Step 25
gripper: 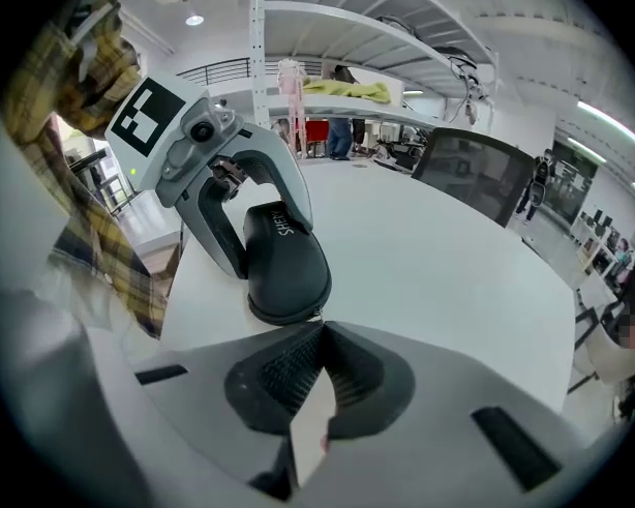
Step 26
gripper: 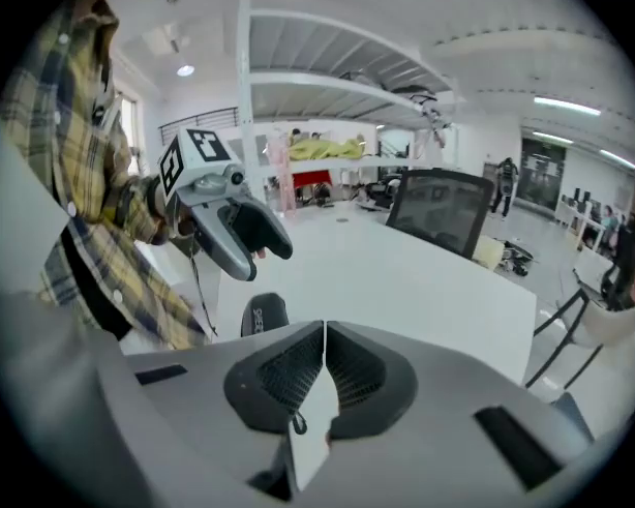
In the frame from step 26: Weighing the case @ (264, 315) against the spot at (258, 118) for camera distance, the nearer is the case @ (264, 315).
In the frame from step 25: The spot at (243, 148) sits 0.110 metres from the camera.
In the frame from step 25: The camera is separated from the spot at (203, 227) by 0.116 metres.
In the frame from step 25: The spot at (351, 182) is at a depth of 0.394 metres.
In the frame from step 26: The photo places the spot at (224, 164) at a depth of 0.161 metres.
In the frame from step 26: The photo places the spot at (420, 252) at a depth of 0.405 metres.
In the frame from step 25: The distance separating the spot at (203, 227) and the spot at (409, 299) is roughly 0.212 metres.
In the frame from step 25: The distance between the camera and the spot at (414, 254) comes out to 0.194 metres.
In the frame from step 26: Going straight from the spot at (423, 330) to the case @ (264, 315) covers 0.258 metres.
